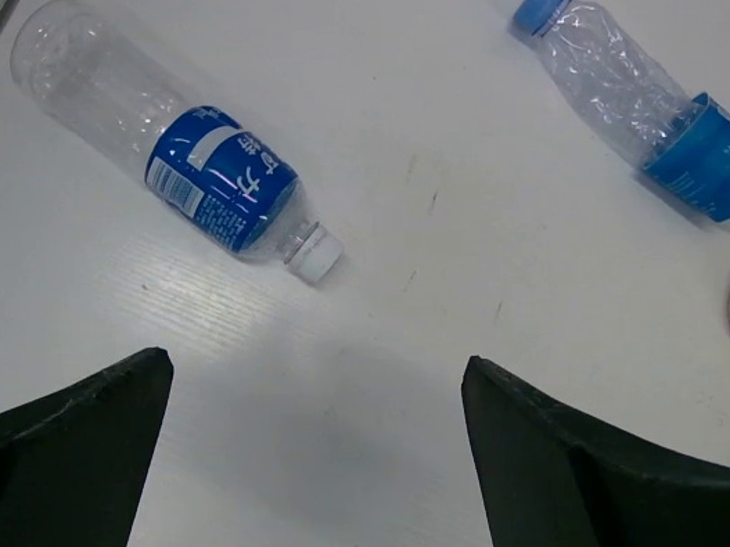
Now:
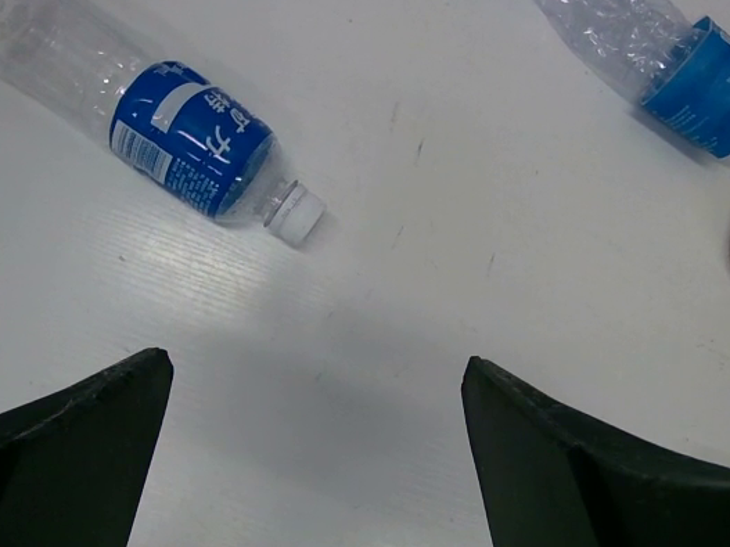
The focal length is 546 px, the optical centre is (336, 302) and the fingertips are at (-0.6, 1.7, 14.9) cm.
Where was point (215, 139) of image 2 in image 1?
[246, 179]
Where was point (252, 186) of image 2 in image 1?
[275, 225]
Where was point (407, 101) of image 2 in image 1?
[424, 154]
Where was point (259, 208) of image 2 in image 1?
[281, 246]
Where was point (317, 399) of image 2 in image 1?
[322, 436]
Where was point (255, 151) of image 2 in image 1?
[281, 192]
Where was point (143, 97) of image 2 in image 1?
[181, 137]
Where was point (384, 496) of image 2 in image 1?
[383, 537]
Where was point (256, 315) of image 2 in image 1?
[270, 349]
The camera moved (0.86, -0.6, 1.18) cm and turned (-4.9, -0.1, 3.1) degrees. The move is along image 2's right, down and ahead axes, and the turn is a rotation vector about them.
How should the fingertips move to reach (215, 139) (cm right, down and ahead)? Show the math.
Match in image 1: (246, 179)
Lens distortion: small
With the camera's turn undone = (246, 179) rotated by (4.9, 0.1, -3.1) degrees = (237, 134)
Parallax in x = 237 - 215 = 22 px
Pixels from centre = 237 - 336 = -99 px
Depth = (focal length * move right - pixels from centre * move ahead) / parallax = (546 * 0.86 - (-99) * 1.18) / 22 = (469.56 - (-116.82)) / 22 = 586.38 / 22 = 26.7 cm
Right of the camera = (x - centre x) * depth / focal length = (215 - 336) * 26.7 / 546 = -5.9 cm
Down from the camera = (y - centre y) * depth / focal length = (139 - 302) * 26.7 / 546 = -8.0 cm
From the fingertips = (right, down, depth) - fingertips = (-5.9, -8.0, 26.7) - (-0.6, 1.7, 14.9) = (-5.3, -9.7, 11.8) cm
Between the fingers? no
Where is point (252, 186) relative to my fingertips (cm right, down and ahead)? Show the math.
Match in image 1: (275, 225)
Lens distortion: small
With the camera's turn undone = (275, 225) rotated by (4.9, 0.1, -3.1) degrees = (270, 180)
Parallax in x = 270 - 252 = 18 px
Pixels from centre = 270 - 336 = -66 px
Depth = (focal length * move right - pixels from centre * move ahead) / parallax = (546 * 0.86 - (-66) * 1.18) / 18 = (469.56 - (-77.88)) / 18 = 547.44 / 18 = 30.4 cm
Right of the camera = (x - centre x) * depth / focal length = (252 - 336) * 30.4 / 546 = -4.7 cm
Down from the camera = (y - centre y) * depth / focal length = (186 - 302) * 30.4 / 546 = -6.5 cm
From the fingertips = (right, down, depth) - fingertips = (-4.7, -6.5, 30.4) - (-0.6, 1.7, 14.9) = (-4.1, -8.2, 15.5) cm
Between the fingers? no
